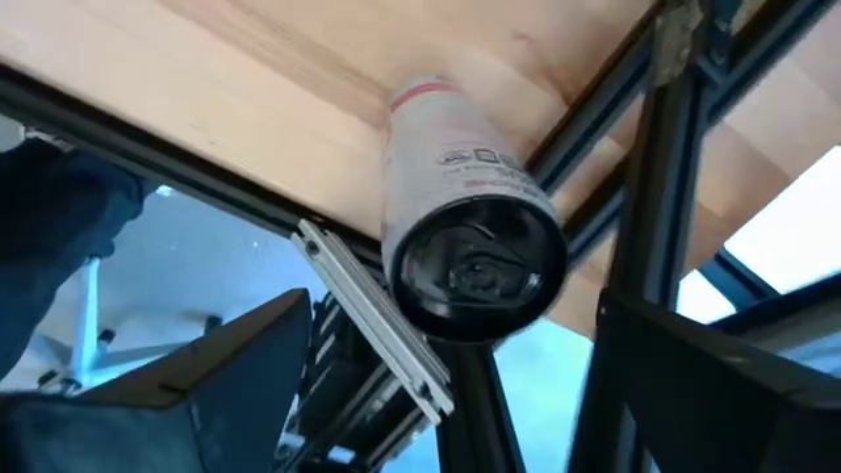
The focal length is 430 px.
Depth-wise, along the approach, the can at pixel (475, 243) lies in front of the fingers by 20 millimeters.
